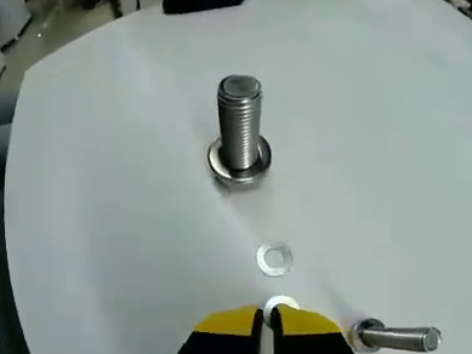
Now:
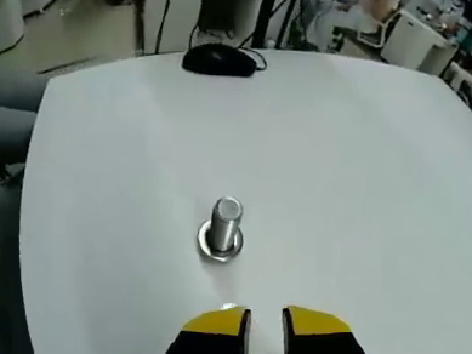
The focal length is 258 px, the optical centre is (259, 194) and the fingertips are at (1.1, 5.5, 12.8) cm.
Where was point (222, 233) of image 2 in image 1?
[238, 139]
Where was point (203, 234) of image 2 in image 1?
[215, 154]
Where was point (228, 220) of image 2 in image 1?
[242, 98]
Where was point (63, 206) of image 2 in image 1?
[49, 176]
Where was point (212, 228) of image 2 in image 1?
[225, 140]
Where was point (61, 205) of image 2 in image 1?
[46, 176]
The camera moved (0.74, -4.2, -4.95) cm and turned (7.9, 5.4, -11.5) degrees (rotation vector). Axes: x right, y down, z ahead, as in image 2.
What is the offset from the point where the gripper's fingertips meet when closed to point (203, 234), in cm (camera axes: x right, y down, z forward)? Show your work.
Match in image 1: (215, 154)
Lens distortion: small
With the camera's turn undone = (215, 154) rotated by (-7.9, -5.4, 11.5) degrees = (196, 179)
Shift in y = 179 − 234 = -55 px
Pixels from centre = 179 − 194 = -15 px
Depth = (focal length × move down − pixels from centre × move ahead) / shift = (258 × (-4.2) − (-15) × (-4.95)) / (-55) = (-1083.6 − 74.25) / (-55) = -1157.85 / (-55) = 21.1 cm
Right of the camera ≈ -4.7 cm
Down from the camera ≈ 3.3 cm
Offset = (right, down, depth) − fingertips = (-4.7, 3.3, 21.1) − (1.1, 5.5, 12.8) = (-5.8, -2.2, 8.3) cm
Is that point where the fingertips would close? no
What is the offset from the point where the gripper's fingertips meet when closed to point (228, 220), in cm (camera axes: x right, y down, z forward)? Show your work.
Match in image 1: (242, 98)
Lens distortion: small
With the camera's turn undone = (242, 98) rotated by (-7.9, -5.4, 11.5) degrees = (234, 132)
Shift in y = 132 − 220 = -88 px
Pixels from centre = 132 − 194 = -62 px
Depth = (focal length × move down − pixels from centre × move ahead) / shift = (258 × (-4.2) − (-62) × (-4.95)) / (-88) = (-1083.6 − 306.9) / (-88) = -1390.5 / (-88) = 15.8 cm
Right of the camera = (x − centre x) × depth / focal length = (228 − 259) × 15.8 / 258 = -1.9 cm
Down from the camera = (y − centre y) × depth / focal length = (220 − 194) × 15.8 / 258 = 1.6 cm
Offset = (right, down, depth) − fingertips = (-1.9, 1.6, 15.8) − (1.1, 5.5, 12.8) = (-3.0, -3.9, 3.0) cm
Is that point where the fingertips would close? no
